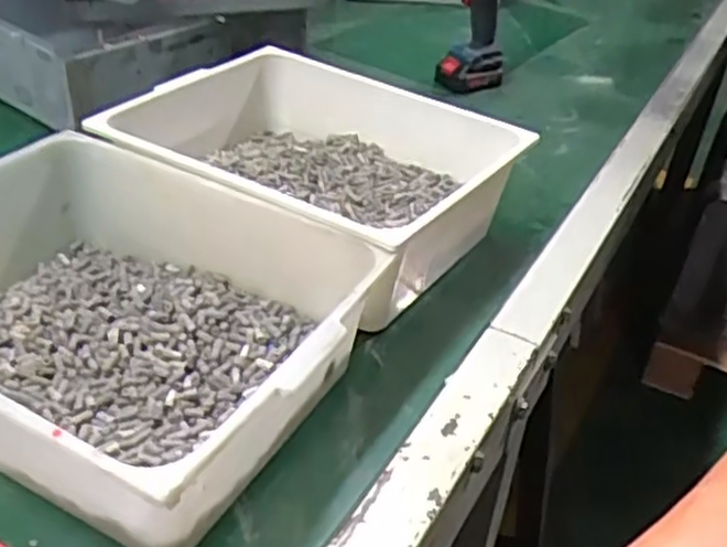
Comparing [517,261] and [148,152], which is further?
[517,261]

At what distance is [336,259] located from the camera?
2.038 ft

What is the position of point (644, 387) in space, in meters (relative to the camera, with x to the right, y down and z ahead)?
(0.618, 0.251, 1.682)

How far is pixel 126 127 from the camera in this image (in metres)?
0.790

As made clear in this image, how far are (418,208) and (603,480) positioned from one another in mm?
1151

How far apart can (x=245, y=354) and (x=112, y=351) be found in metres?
0.108

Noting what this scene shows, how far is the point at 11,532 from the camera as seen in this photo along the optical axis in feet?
1.636

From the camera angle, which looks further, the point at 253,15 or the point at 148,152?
the point at 253,15

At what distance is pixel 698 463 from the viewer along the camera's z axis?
65.34 inches

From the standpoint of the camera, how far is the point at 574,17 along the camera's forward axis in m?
1.522

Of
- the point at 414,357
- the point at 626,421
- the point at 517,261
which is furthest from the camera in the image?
the point at 626,421

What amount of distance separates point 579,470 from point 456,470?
1298mm

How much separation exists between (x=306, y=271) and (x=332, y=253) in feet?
0.109

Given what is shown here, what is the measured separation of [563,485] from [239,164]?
122.7 centimetres

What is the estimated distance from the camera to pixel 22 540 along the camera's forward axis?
0.493m

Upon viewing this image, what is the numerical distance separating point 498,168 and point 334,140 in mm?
251

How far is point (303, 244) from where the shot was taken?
63.6 centimetres

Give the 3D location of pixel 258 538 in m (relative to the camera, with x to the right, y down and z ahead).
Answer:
(-0.070, 0.176, 0.509)

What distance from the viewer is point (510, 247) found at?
0.826 meters

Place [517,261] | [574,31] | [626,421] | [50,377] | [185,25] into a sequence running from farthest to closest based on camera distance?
1. [626,421]
2. [574,31]
3. [185,25]
4. [517,261]
5. [50,377]

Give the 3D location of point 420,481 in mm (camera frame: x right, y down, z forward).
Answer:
(40, 148, 544)

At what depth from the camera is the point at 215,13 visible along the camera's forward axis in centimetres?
105.4

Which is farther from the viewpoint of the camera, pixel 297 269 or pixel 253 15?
pixel 253 15
